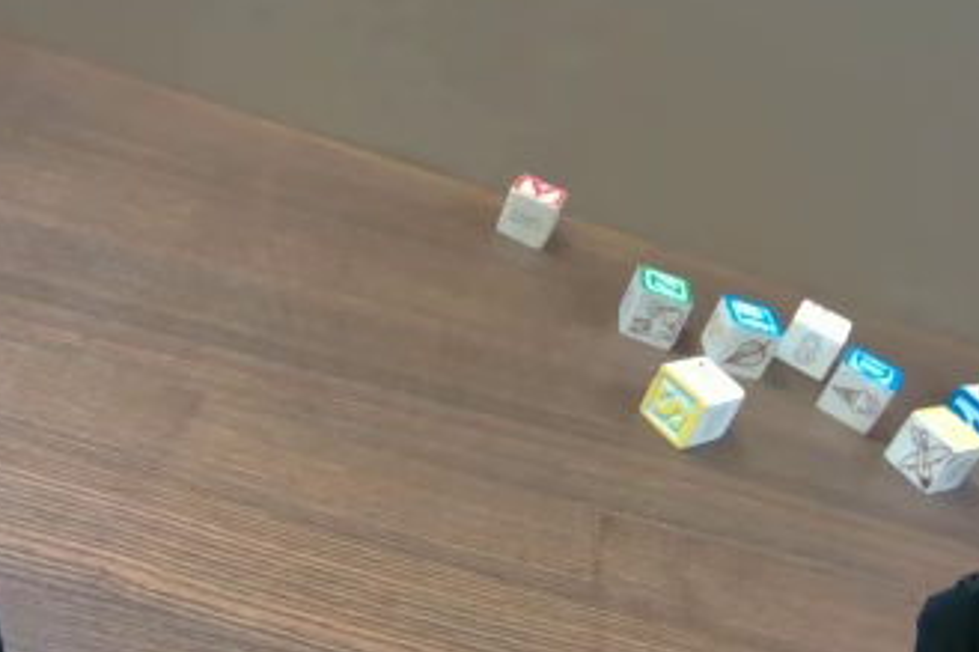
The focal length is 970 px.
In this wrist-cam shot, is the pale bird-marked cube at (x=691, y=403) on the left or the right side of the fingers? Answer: Right.
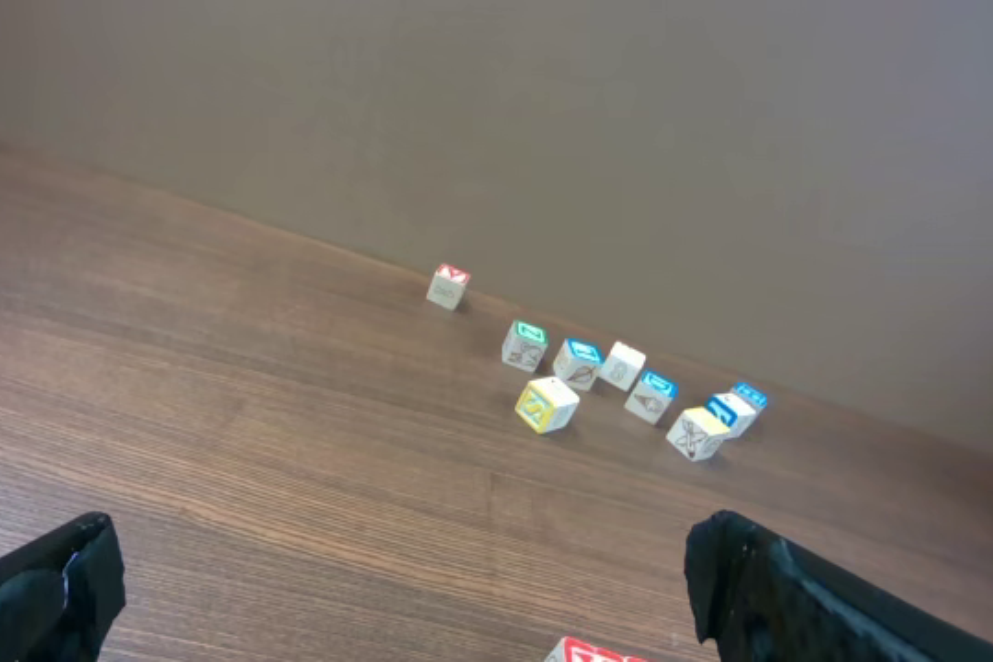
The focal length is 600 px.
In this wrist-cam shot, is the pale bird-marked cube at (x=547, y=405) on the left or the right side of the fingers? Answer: Right.
